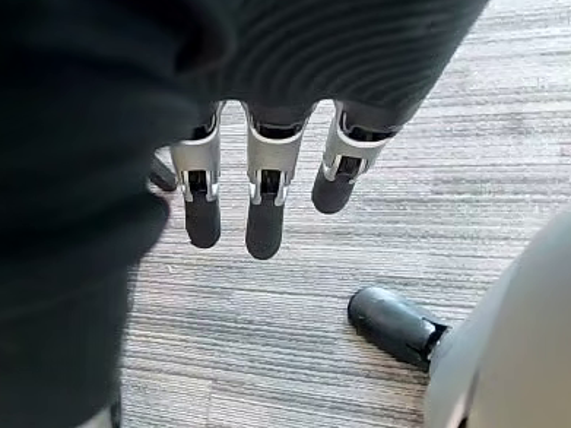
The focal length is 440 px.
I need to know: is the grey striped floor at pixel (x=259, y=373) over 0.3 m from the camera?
Yes.
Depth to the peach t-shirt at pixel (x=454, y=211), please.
No peach t-shirt in view.
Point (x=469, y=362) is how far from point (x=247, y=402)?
0.386 m.
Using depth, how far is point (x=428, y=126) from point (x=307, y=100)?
0.544 m.
